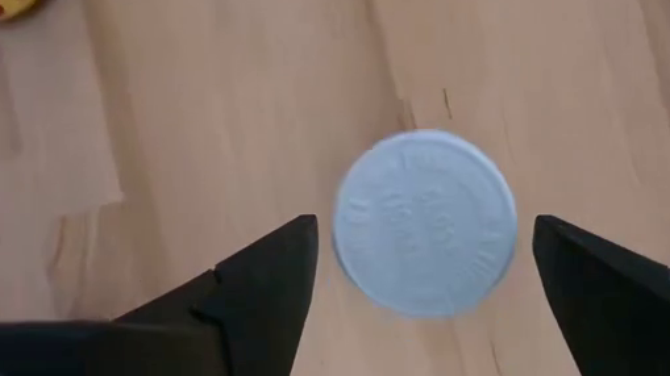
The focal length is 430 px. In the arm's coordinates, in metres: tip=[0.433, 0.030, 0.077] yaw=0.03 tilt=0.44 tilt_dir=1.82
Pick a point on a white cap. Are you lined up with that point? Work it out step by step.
White cap: at (425, 224)
Where the gripper would land: (431, 229)
Gap right in the image ≈ -0.001 m
Gap up in the image ≈ 0.002 m
Image right, in the arm's axes = (cos(yaw), sin(yaw)) = (cos(0.03), sin(0.03)) = (1.000, 0.030)
Image up, in the arm's axes = (-sin(yaw), cos(yaw)) = (-0.030, 1.000)
Move = gap right × image right + gap up × image up = -0.001 × (1.000, 0.030) + 0.002 × (-0.030, 1.000) = (-0.001, 0.002) m
New position = tip + move = (0.433, 0.030) + (-0.001, 0.002) = (0.432, 0.032) m
Distance to move = √((-0.001)² + 0.002²) = 0.002 m
Lined up (within 0.02 m)? 0.002 < 0.02, so yes
